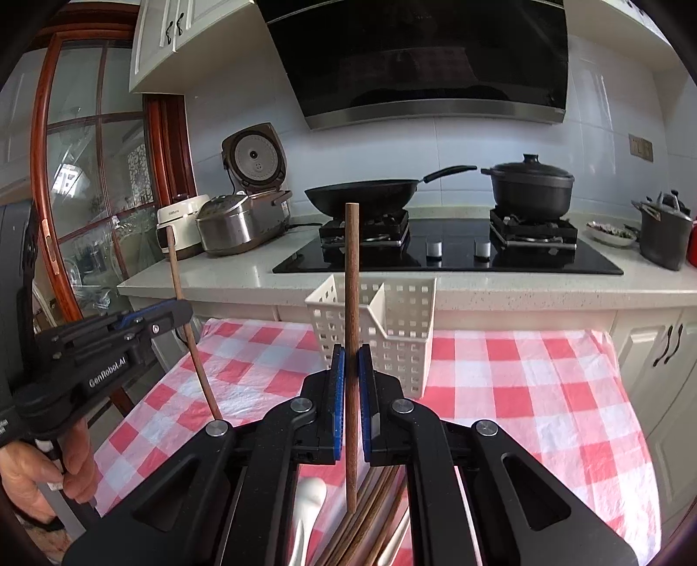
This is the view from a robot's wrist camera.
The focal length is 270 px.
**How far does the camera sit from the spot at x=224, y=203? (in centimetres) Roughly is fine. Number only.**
73

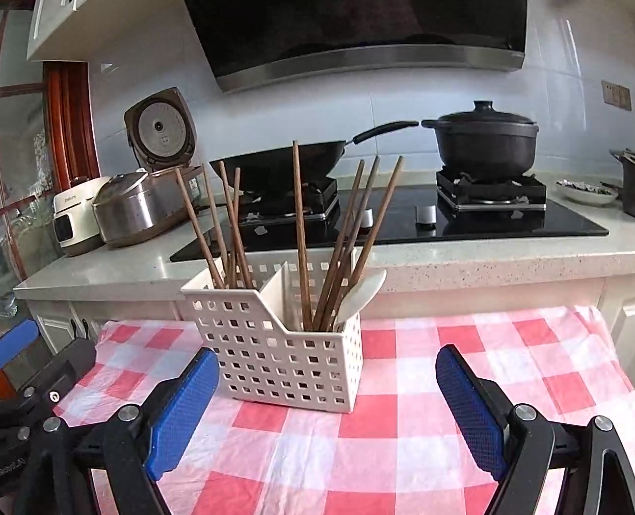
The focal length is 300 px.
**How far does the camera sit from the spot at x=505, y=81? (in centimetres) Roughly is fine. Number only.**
70

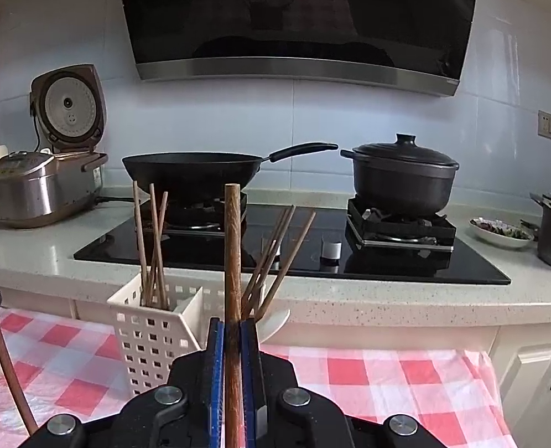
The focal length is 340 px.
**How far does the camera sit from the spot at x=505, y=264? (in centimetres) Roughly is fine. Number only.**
61

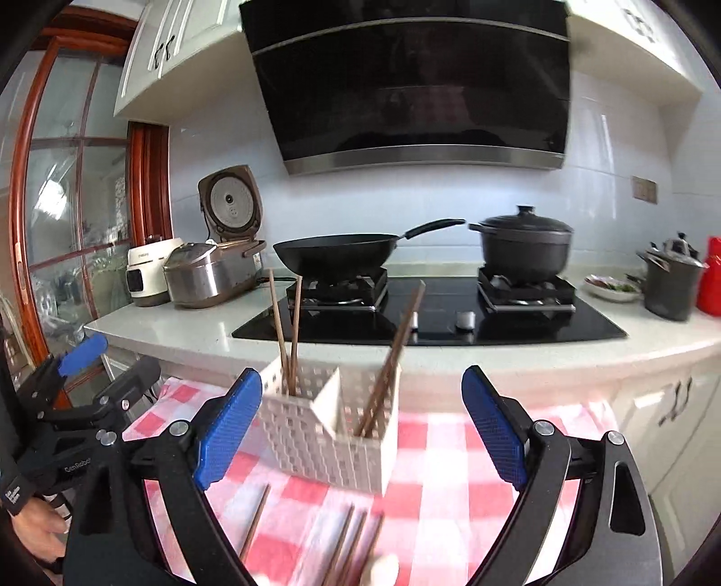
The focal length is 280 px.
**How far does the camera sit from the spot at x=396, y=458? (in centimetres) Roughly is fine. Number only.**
33

